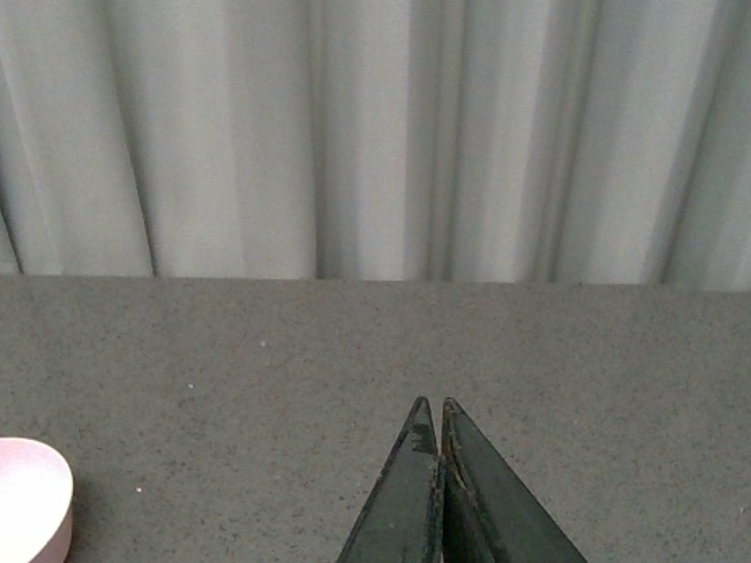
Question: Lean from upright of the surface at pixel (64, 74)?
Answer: 2 deg

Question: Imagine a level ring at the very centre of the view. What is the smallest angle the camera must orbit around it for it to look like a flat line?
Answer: 32 deg

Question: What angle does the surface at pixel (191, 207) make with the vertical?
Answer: 3 deg

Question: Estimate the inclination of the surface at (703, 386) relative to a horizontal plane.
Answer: 0 deg

